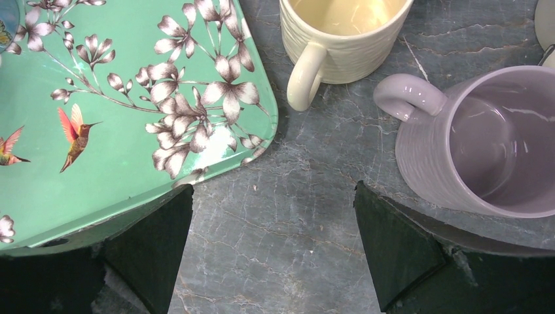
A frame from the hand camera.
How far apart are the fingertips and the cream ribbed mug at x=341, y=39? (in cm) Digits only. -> 10.8
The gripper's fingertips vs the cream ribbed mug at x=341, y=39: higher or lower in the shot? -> lower
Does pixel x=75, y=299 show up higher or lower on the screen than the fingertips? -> lower
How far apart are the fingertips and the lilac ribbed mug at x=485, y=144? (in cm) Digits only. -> 21.1
